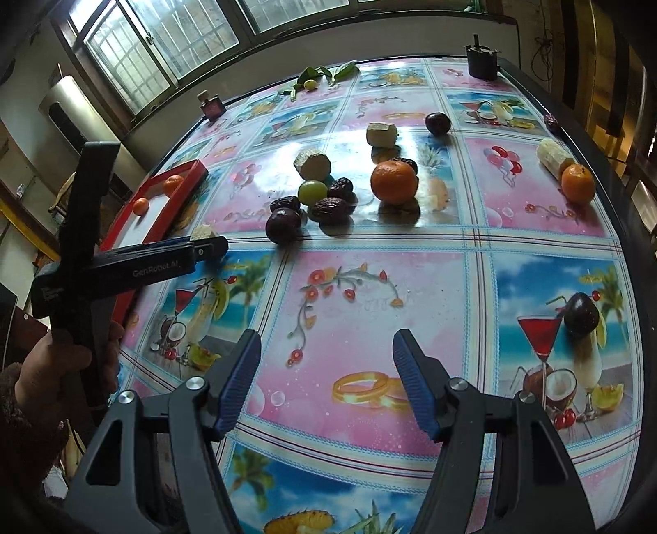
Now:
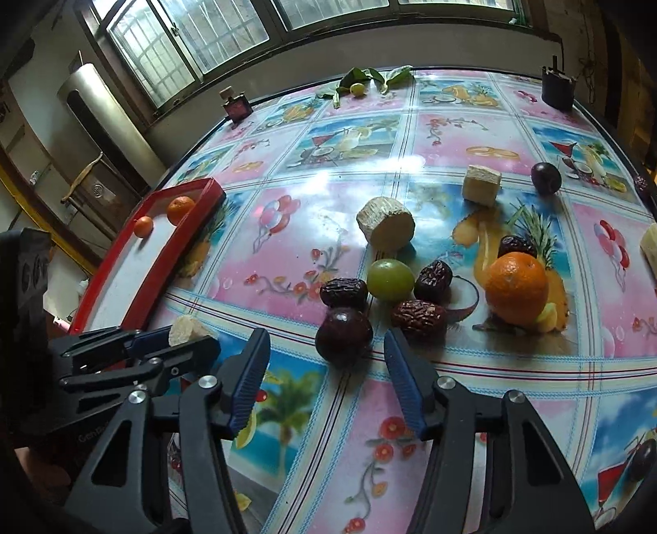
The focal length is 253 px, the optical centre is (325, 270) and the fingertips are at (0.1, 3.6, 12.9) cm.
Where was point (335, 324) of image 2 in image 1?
[275, 216]
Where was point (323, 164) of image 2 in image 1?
[278, 141]
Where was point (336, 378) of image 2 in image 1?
[281, 255]
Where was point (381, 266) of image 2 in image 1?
[305, 184]
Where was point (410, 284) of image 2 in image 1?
[324, 192]
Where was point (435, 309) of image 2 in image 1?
[336, 199]
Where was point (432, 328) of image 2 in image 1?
[335, 210]
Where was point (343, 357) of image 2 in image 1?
[282, 237]
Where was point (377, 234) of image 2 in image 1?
[305, 169]
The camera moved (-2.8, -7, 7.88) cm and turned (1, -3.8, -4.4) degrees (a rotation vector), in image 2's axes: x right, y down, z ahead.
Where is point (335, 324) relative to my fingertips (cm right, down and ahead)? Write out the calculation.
Match in image 1: (275, 216)
Lens distortion: small
Without the rotation = (275, 216) rotated by (-1, 3.8, 4.4) degrees = (296, 218)
Disparity in y = 218 - 324 = -106 px
Pixels from centre = 218 - 270 = -52 px
Depth = (focal length * move down - pixels from centre * move ahead) / disparity = (253 * (-7) - (-52) * 7.88) / (-106) = (-1771 - (-409.76)) / (-106) = -1361.24 / (-106) = 12.8 cm
Right of the camera = (x - centre x) * depth / focal length = (335 - 325) * 12.8 / 253 = 0.5 cm
Down from the camera = (y - centre y) * depth / focal length = (324 - 270) * 12.8 / 253 = 2.7 cm
Offset = (right, down, depth) - fingertips = (0.5, 2.7, 12.8) - (0.1, 3.6, 12.9) = (0.4, -0.9, -0.1) cm
Between the fingers? yes
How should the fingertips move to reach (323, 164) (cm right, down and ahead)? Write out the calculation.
Match in image 1: (278, 141)
Lens distortion: too large to triangulate
Estimated depth ≈ 24.6 cm
Right of the camera ≈ -0.2 cm
Down from the camera ≈ -11.1 cm
Offset = (right, down, depth) - fingertips = (-0.2, -11.1, 24.6) - (0.1, 3.6, 12.9) = (-0.3, -14.7, 11.7) cm
Between the fingers? no
